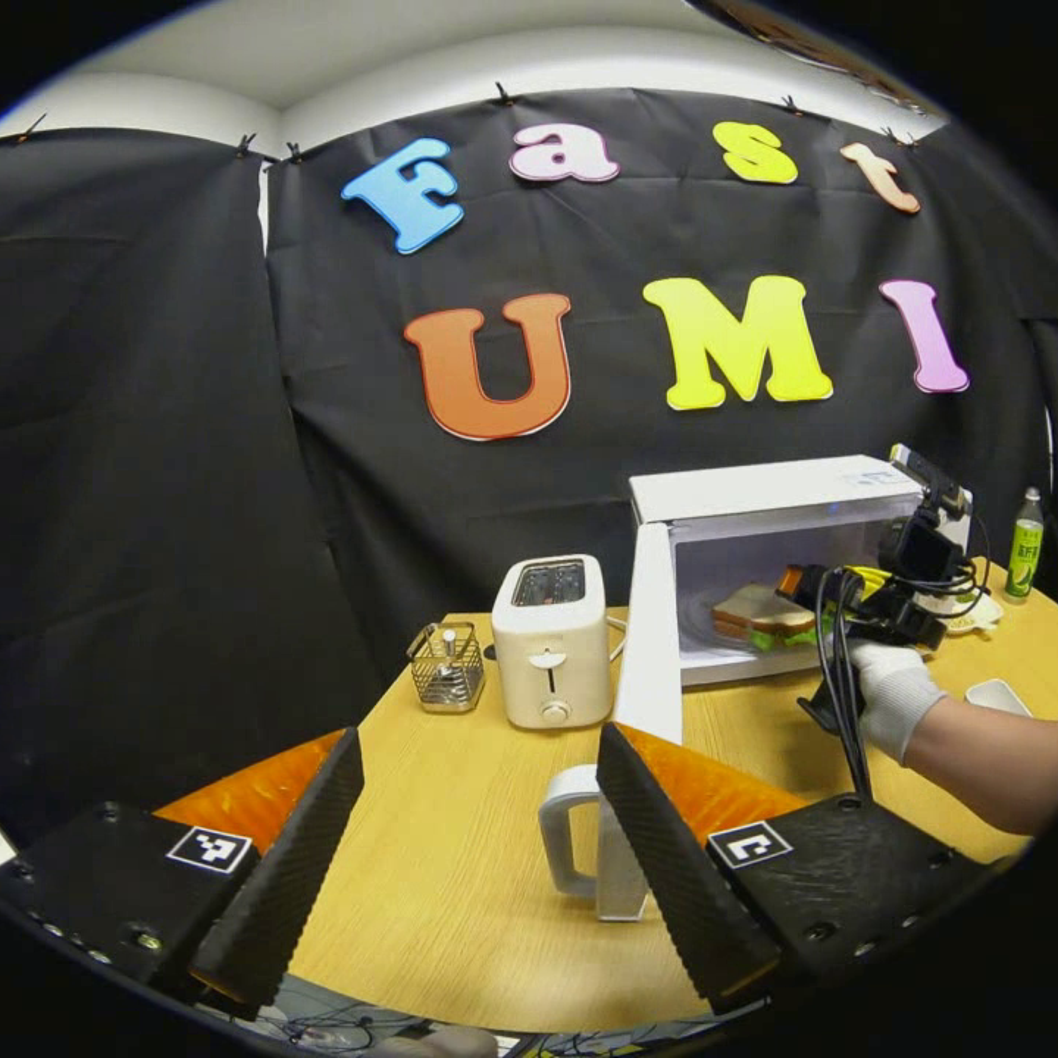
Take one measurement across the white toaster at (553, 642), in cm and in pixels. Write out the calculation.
Physical size ≈ 10.8 cm
Edges: (496, 647), (607, 638)
Size in pixels = √((607 − 496)² + (647 − 638)²) = 111 px
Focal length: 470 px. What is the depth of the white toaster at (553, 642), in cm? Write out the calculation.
Distance = focal length × physical size / size in pixels = 470 × 10.8 / 111 = 45.7 cm
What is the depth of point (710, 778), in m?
0.10
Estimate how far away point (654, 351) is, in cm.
72.5
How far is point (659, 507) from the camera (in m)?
0.46
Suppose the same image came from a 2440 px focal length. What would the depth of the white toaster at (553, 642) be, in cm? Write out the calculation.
Distance = focal length × physical size / size in pixels = 2440 × 10.8 / 111 = 237.4 cm
